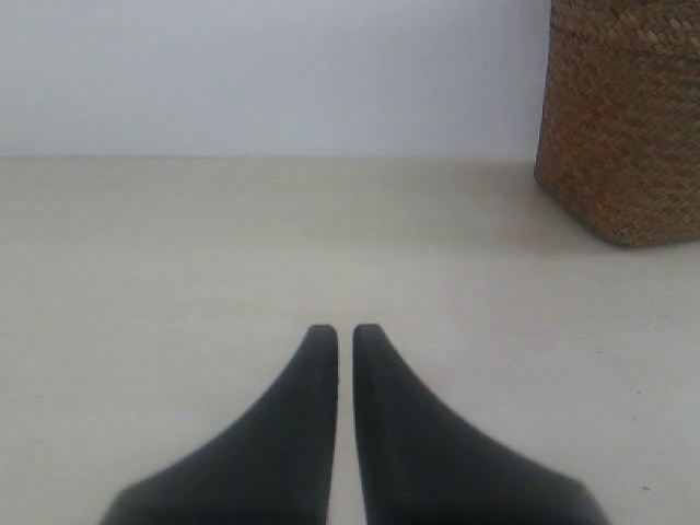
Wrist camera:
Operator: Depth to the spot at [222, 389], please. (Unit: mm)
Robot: 347 mm.
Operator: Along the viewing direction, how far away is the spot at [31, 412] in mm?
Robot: 331 mm.
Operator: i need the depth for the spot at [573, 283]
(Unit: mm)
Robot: 443 mm.
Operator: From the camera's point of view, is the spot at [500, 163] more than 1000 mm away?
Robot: No.
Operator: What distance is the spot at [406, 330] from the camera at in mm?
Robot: 394 mm.
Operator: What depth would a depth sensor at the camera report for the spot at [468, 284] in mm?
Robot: 441 mm.
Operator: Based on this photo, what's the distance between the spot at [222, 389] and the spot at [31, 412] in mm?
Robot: 114 mm.
